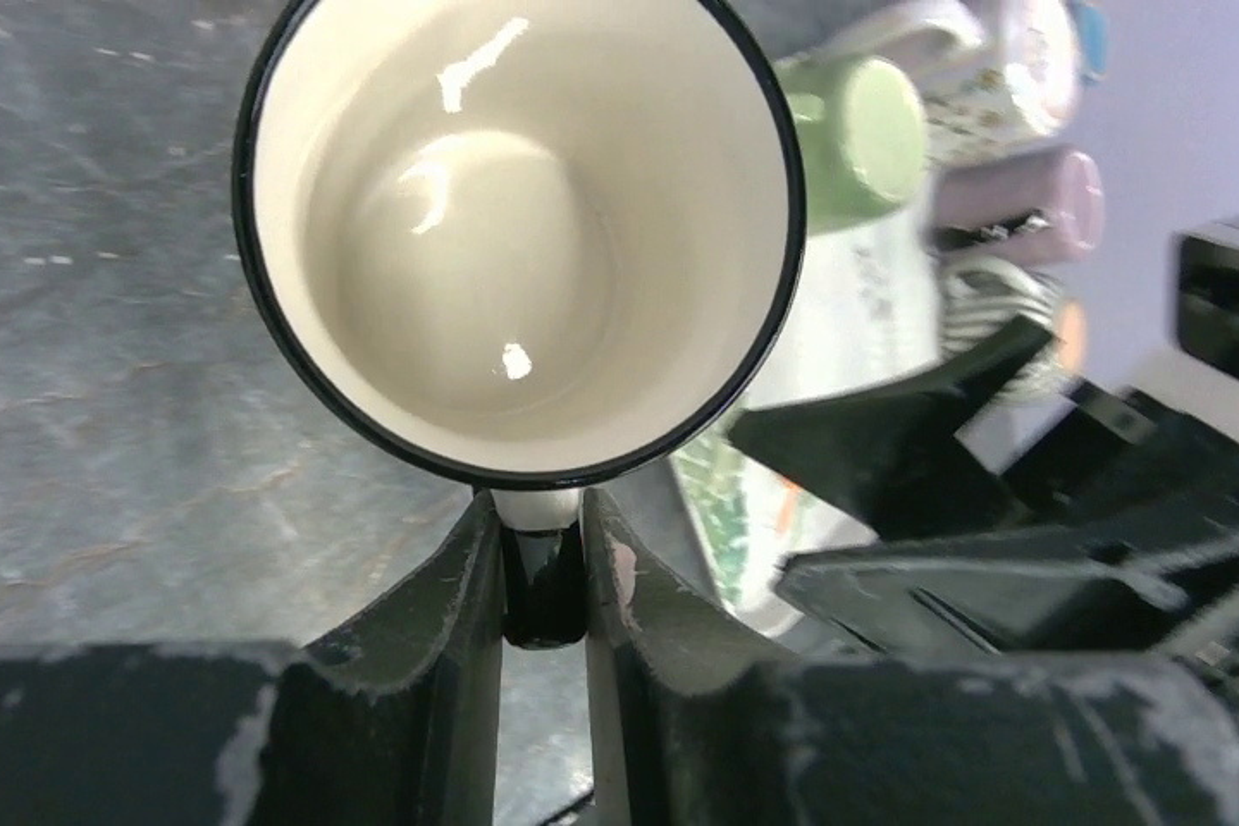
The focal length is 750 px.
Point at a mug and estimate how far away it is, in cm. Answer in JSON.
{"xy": [518, 181], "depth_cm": 14.6}
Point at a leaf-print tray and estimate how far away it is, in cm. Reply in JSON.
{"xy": [859, 336], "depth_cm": 51.0}
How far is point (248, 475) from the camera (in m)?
0.283
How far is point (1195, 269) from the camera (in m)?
0.224
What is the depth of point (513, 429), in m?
0.133
